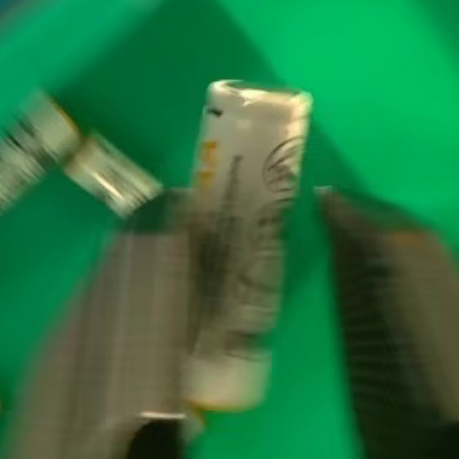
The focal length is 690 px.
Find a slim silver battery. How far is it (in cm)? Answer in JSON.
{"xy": [245, 241], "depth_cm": 9.9}
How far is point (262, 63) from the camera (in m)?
0.188
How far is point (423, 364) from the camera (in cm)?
6.2
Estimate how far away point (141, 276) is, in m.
0.069
